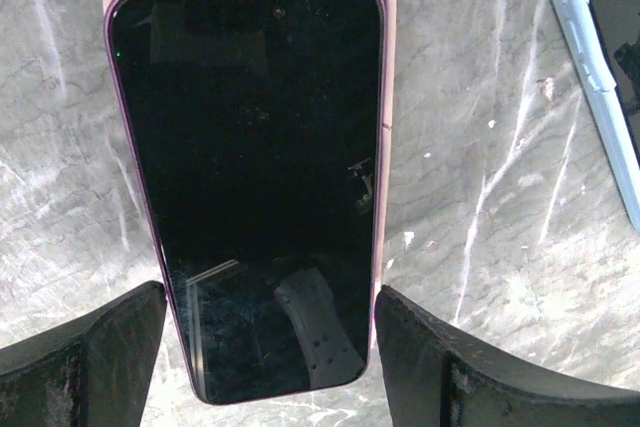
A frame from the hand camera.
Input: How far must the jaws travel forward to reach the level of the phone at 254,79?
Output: 22 millimetres
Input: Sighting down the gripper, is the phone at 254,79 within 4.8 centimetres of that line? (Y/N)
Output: N
